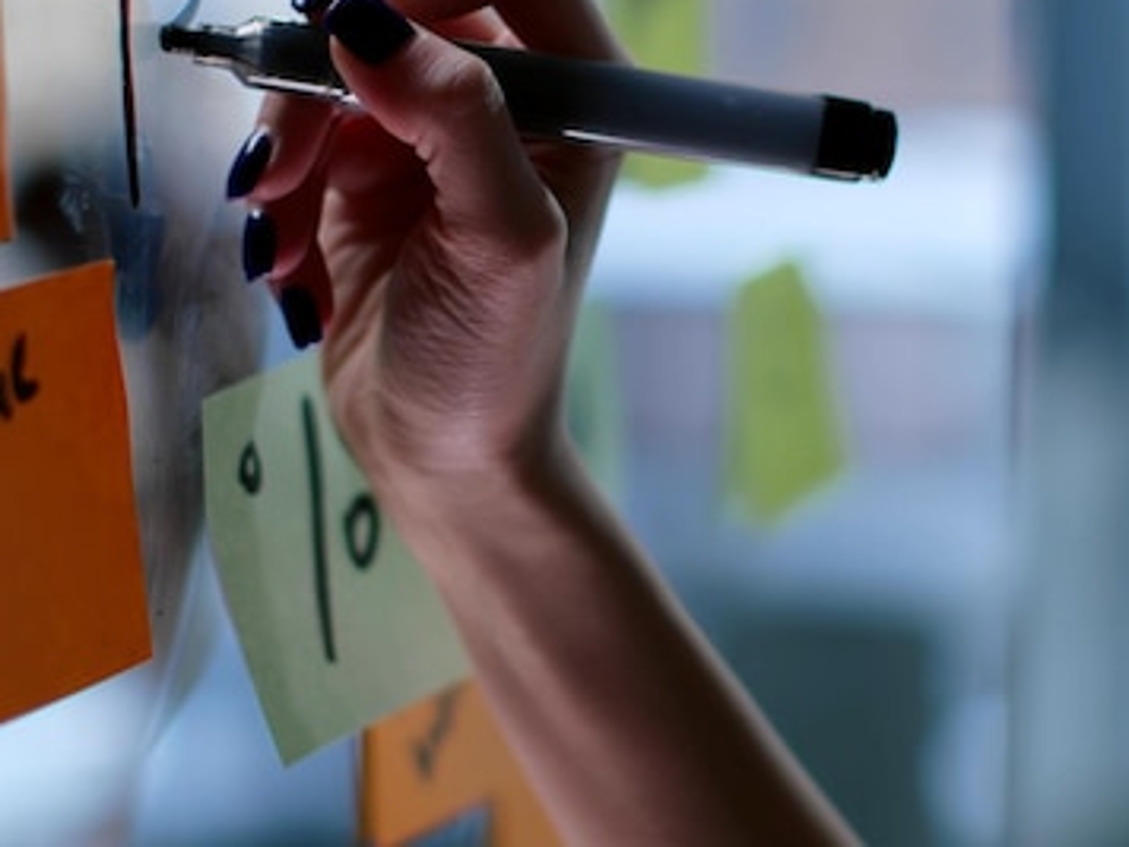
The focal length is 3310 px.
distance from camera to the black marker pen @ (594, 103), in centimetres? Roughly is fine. 60 cm
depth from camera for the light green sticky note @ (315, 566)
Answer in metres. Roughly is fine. 0.65 m
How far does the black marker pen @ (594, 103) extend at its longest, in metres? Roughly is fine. 0.13 m
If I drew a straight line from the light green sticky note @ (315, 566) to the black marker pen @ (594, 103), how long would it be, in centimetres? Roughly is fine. 11 cm
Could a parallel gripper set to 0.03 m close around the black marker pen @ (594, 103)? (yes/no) yes
